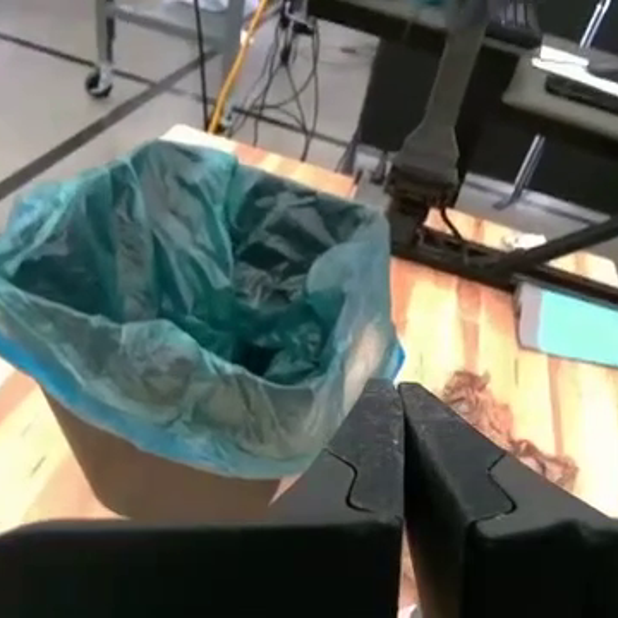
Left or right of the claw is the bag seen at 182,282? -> Pretty sure it's left.
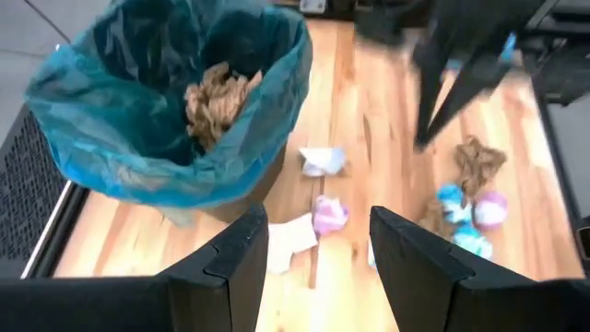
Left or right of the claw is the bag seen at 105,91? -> Pretty sure it's left.
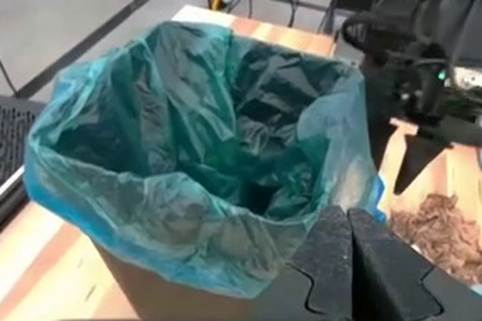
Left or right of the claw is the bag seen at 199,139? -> Pretty sure it's left.
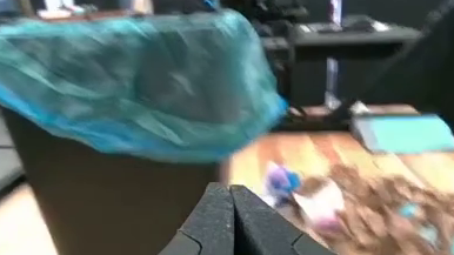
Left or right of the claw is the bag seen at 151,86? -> Pretty sure it's left.
